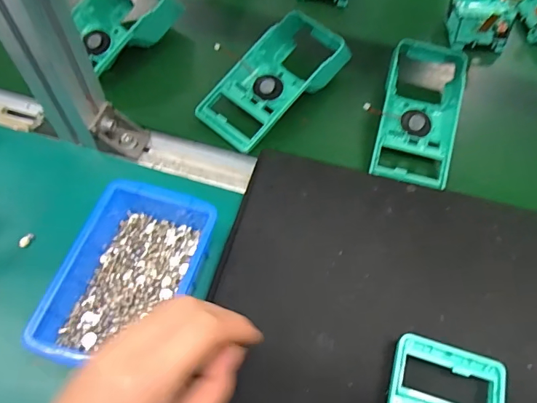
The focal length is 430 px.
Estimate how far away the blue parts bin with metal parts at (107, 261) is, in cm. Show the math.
Edge pixels: (176, 191), (76, 366)
Real size: about 16.4 cm
Apparent size = sqrt((176 - 76)^2 + (366 - 191)^2) = 202 px
Depth = focal length * real size / apparent size = 430 * 16.4 / 202 = 34.9 cm
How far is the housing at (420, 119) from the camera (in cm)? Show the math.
Edge pixels: (433, 44), (406, 182)
Real size: about 15.4 cm
Apparent size = sqrt((433 - 406)^2 + (182 - 44)^2) = 141 px
Depth = focal length * real size / apparent size = 430 * 15.4 / 141 = 47.0 cm
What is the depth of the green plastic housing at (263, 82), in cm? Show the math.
Edge pixels: (326, 27), (218, 135)
Real size: about 17.4 cm
Apparent size = sqrt((326 - 218)^2 + (135 - 27)^2) = 153 px
Depth = focal length * real size / apparent size = 430 * 17.4 / 153 = 48.9 cm
